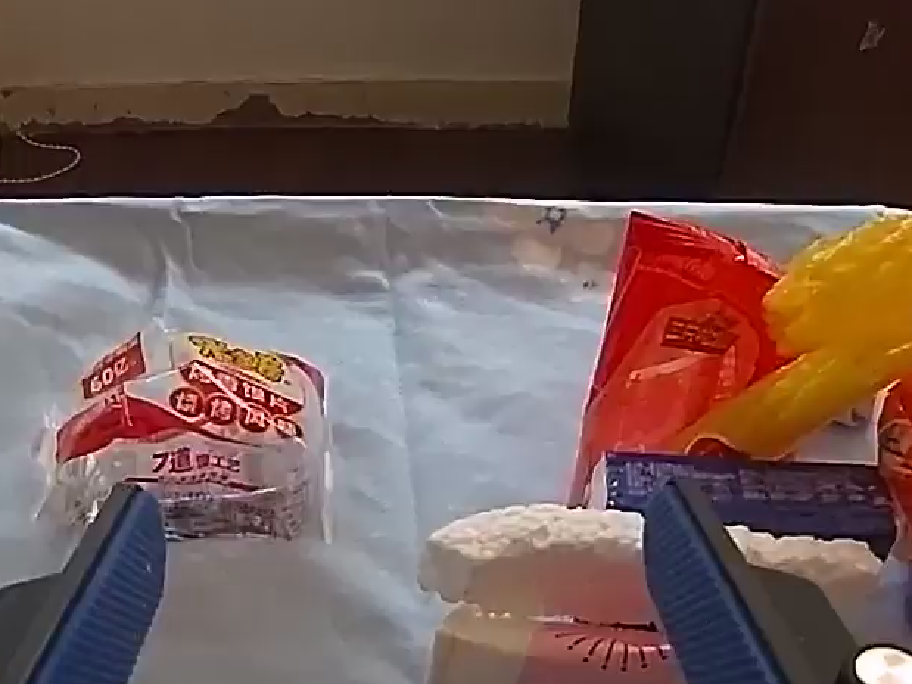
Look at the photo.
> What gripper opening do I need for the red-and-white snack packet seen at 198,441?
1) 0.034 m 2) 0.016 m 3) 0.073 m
3
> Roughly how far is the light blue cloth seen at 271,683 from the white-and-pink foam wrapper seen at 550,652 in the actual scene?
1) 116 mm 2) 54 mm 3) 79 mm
3
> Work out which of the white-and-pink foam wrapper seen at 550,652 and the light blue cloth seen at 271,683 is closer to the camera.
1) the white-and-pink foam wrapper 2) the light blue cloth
1
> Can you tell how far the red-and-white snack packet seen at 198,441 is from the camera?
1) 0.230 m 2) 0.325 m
1
